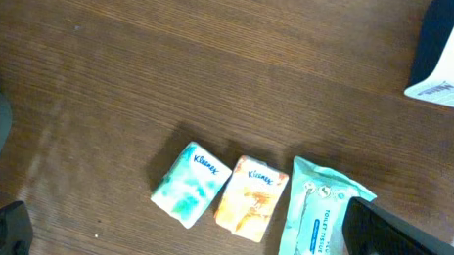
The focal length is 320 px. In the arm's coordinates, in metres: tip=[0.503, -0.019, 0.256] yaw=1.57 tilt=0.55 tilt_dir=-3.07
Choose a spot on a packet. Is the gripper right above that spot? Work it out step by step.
Packet: pixel (196, 177)
Where the gripper would land: (199, 159)
Gap right in the picture ≈ -0.003 m
Gap up in the picture ≈ -0.018 m
Picture right, in the arm's axes = (cos(yaw), sin(yaw)) = (cos(1.57), sin(1.57)) = (0.001, 1.000)
Picture up, in the arm's axes = (-sin(yaw), cos(yaw)) = (-1.000, 0.001)
Move = gap right · picture right + gap up · picture up = -0.003 · (0.001, 1.000) + (-0.018) · (-1.000, 0.001) = (0.018, -0.003) m
New position = tip + move = (0.503, -0.019) + (0.018, -0.003) = (0.521, -0.022) m
Distance to move = √(0.018² + (-0.003)²) = 0.018 m
Lined up (within 0.02 m)? 0.018 < 0.02, so yes
